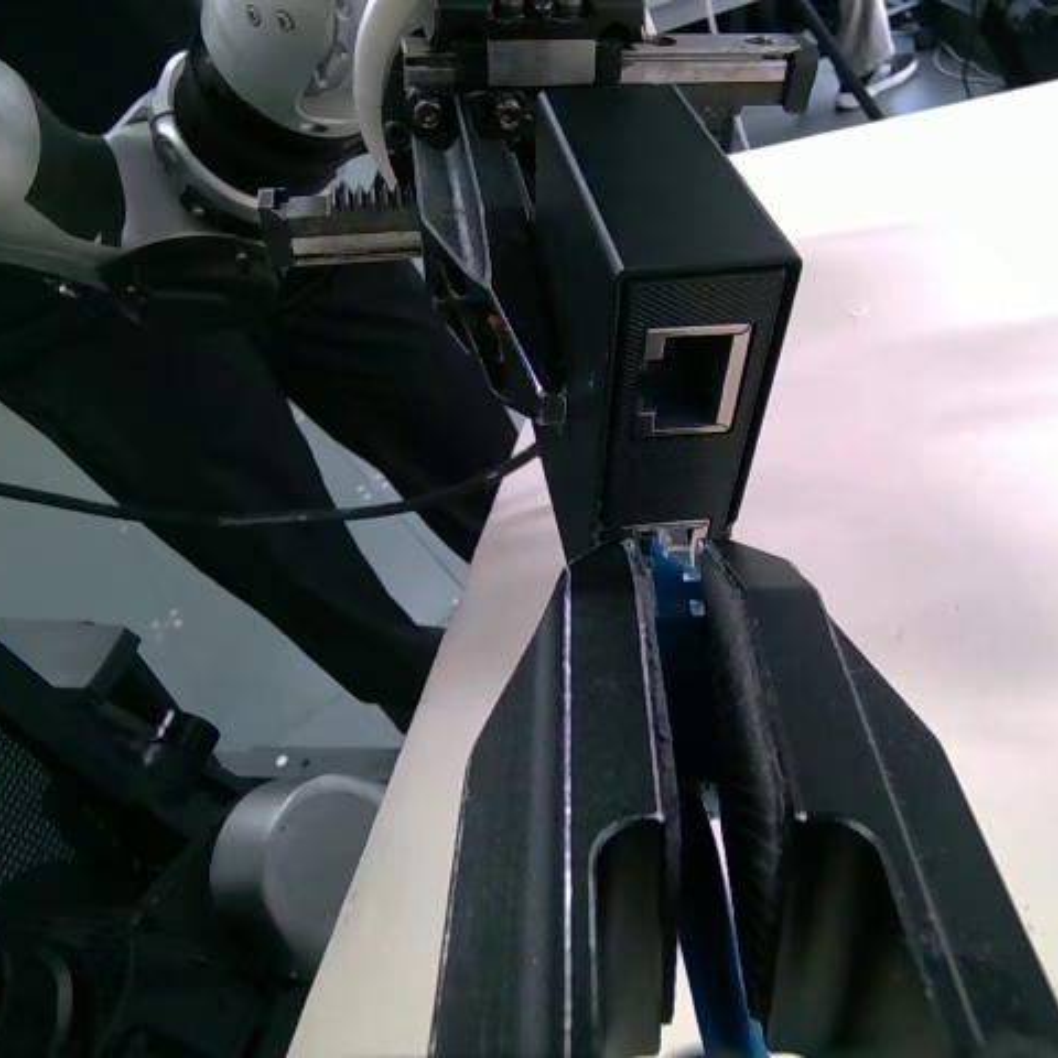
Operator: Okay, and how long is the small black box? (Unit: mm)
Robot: 57
